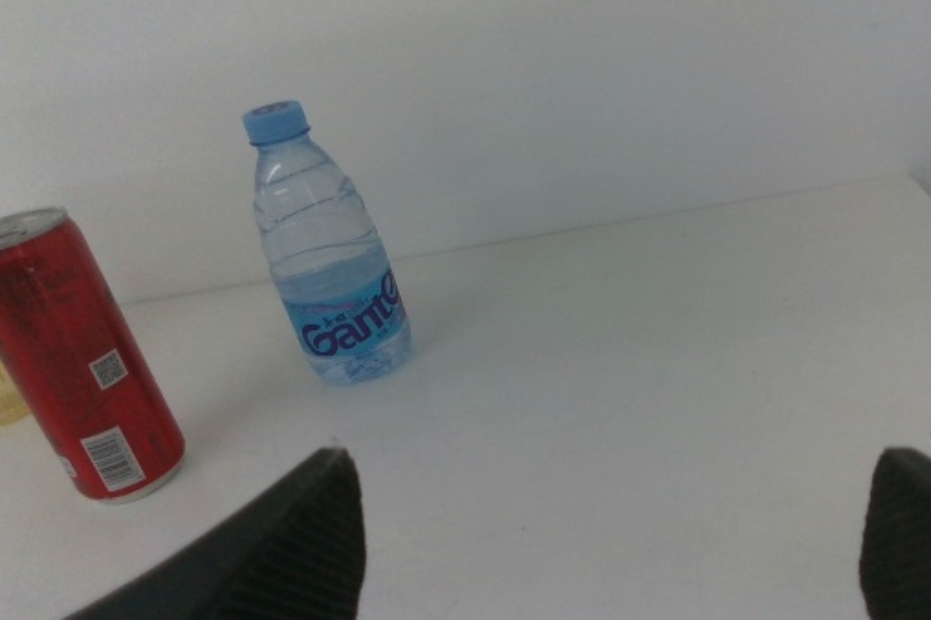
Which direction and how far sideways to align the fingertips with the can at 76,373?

left: 9.8 inches

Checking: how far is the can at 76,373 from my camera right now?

16.1 inches

